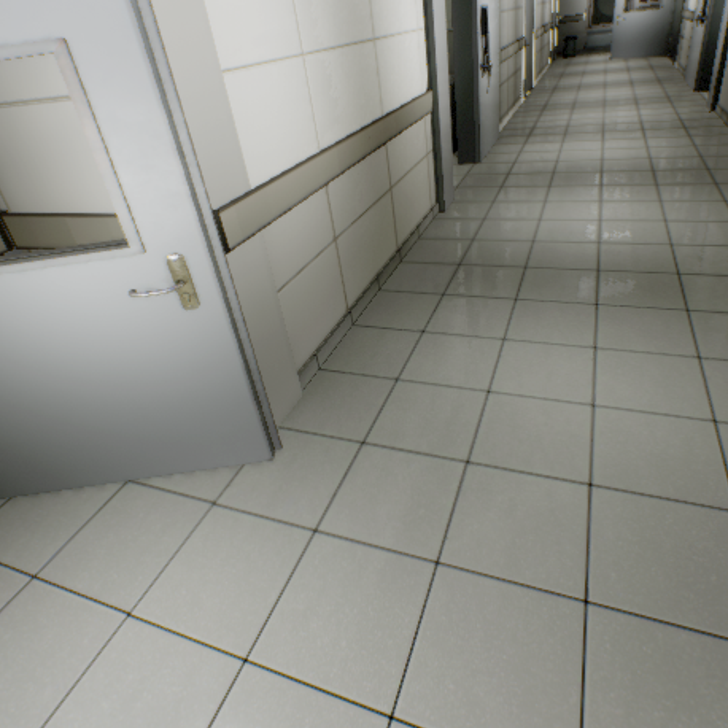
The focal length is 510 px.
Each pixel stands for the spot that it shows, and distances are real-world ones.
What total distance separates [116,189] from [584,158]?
18.9 feet

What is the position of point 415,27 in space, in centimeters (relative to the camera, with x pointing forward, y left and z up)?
(385, -42, 271)

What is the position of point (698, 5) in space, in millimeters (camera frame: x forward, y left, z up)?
(8317, -5940, 6365)

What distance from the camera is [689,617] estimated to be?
1.63 meters

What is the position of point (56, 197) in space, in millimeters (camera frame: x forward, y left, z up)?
(2286, 1392, 760)

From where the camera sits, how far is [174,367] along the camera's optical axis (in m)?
2.10

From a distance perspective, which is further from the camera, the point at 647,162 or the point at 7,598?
the point at 647,162

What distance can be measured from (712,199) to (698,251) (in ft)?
3.93

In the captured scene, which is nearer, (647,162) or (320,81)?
(320,81)

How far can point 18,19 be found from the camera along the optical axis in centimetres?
139

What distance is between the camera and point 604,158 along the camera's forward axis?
5.75 m

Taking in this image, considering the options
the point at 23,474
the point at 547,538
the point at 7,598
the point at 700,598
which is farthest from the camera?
the point at 23,474

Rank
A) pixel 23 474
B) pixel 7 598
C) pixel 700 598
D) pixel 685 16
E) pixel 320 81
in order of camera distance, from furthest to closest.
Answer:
pixel 685 16 > pixel 320 81 > pixel 23 474 > pixel 7 598 > pixel 700 598

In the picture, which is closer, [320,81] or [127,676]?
[127,676]

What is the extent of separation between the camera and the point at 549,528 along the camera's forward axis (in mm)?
1953

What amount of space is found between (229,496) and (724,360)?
8.30 ft

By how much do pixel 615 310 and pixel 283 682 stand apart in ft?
8.66

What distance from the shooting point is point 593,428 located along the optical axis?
233 centimetres

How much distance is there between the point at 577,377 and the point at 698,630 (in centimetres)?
127

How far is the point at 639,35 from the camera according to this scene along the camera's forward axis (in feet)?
40.8

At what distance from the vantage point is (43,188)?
2.28 m

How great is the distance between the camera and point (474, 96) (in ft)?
19.0

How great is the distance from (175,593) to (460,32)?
606 centimetres
